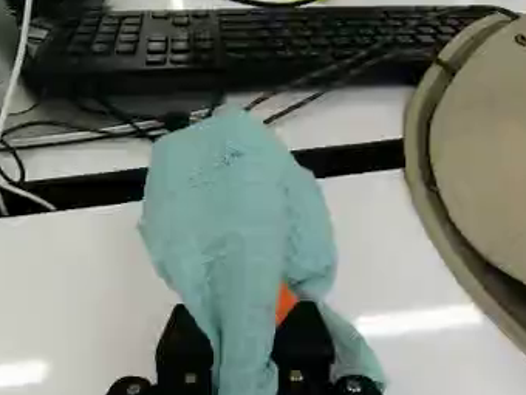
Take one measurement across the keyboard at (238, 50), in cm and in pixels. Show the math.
True size ≈ 32.7 cm
Edge pixels: (39, 54), (441, 47)
Size in the image = √((441 − 39)² + (54 − 47)²) = 402 px
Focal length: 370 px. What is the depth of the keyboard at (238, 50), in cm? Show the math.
Depth = focal length × true size / size in the image = 370 × 32.7 / 402 = 30.1 cm
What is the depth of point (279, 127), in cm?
29.1
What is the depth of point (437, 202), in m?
0.247
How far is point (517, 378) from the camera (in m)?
0.186
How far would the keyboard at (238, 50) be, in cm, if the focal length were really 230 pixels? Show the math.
Depth = focal length × true size / size in the image = 230 × 32.7 / 402 = 18.7 cm
